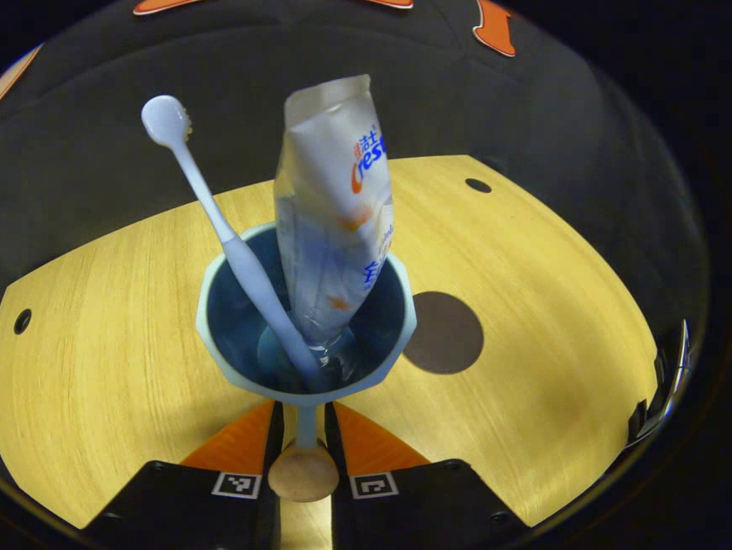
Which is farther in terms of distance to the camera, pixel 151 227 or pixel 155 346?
pixel 151 227

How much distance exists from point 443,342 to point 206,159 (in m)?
0.424

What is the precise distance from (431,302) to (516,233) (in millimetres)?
248

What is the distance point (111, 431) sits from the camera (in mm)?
125

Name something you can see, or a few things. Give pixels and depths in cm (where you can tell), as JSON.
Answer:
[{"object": "dark brown round coaster", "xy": [446, 334], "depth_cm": 25.7}, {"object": "white toothbrush", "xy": [222, 232]}, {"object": "light wooden desktop", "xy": [102, 348], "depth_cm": 18.5}, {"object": "white squeezed toothpaste tube", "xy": [336, 222]}, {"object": "round wooden knob", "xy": [303, 474]}]

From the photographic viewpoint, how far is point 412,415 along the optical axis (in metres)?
0.200

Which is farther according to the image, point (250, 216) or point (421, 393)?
point (250, 216)

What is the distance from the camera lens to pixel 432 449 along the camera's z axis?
0.584 ft

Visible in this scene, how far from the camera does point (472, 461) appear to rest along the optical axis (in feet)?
0.563

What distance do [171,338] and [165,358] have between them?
0.027 m

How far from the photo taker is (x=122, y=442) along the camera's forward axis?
122 mm

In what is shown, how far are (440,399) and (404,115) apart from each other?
481mm

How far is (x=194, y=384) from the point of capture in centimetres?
18.9

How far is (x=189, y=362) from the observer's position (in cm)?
20.3

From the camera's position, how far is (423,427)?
0.192 m

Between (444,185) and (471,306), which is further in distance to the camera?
(444,185)

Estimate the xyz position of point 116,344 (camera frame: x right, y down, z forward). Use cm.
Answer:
(-27.6, 8.9, 19.4)

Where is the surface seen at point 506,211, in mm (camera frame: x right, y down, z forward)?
(268, -132, 437)
